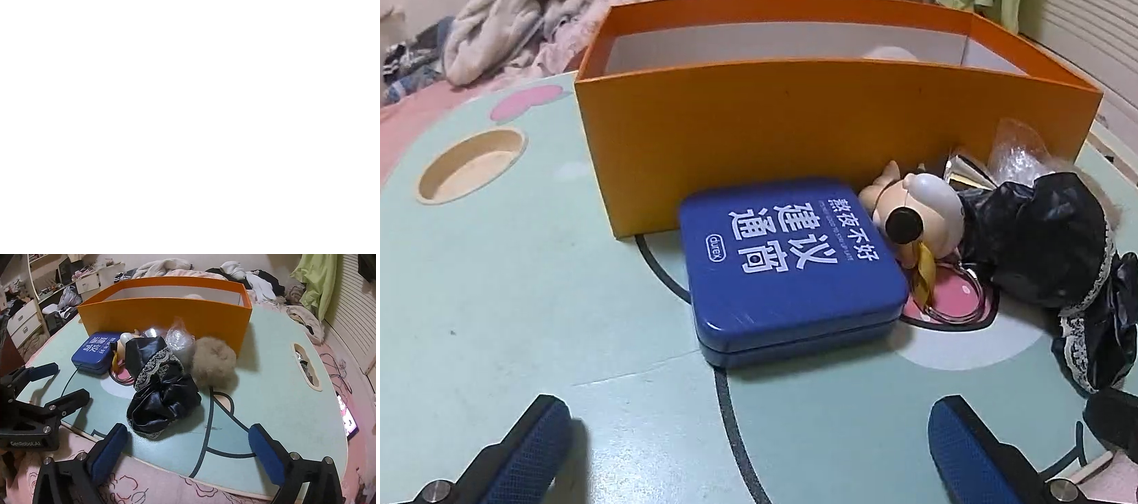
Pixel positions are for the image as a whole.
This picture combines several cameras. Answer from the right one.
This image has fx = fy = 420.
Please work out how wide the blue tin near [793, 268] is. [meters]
0.064 meters

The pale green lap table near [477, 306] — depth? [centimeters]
14.1 centimeters

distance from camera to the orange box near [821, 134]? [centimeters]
14.2 centimeters

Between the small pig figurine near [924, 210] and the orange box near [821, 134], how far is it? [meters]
0.044 meters

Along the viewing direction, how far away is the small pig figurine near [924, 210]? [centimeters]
13.3 centimeters

